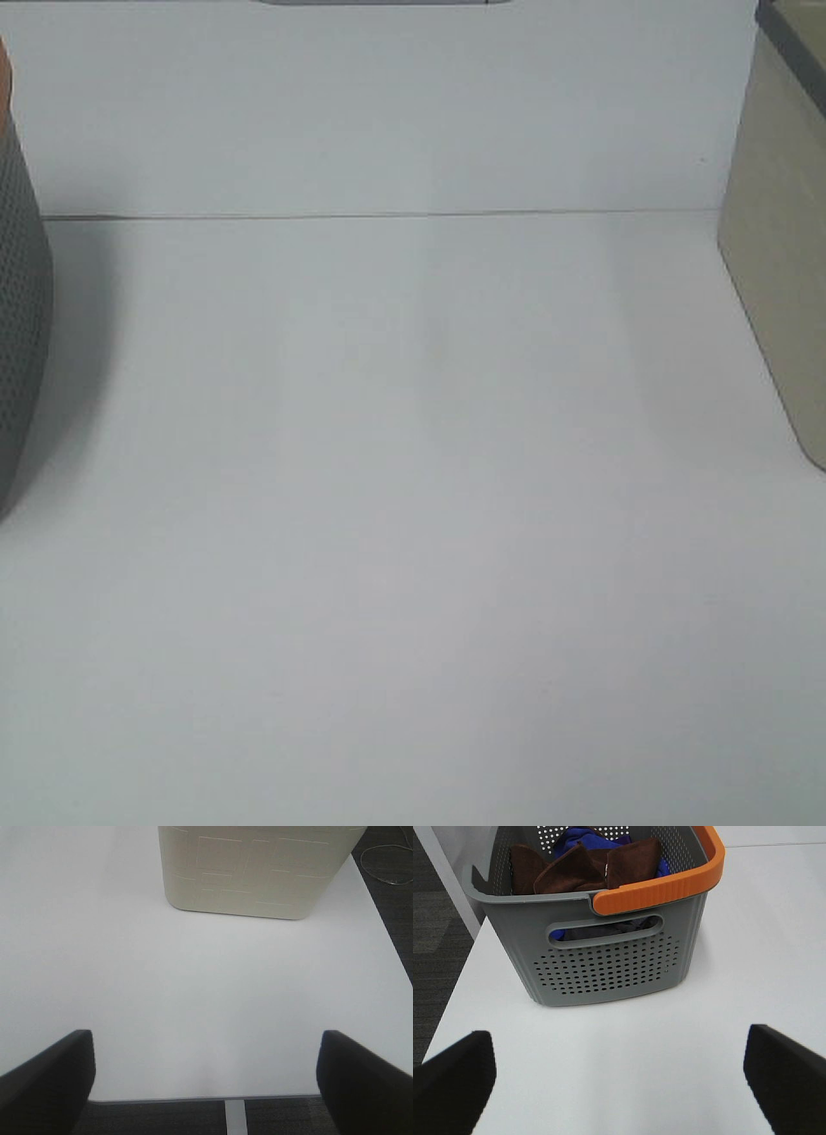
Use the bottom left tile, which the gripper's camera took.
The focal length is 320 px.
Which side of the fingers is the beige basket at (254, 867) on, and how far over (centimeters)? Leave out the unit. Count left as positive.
-6.0
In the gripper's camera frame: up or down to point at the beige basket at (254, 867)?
up
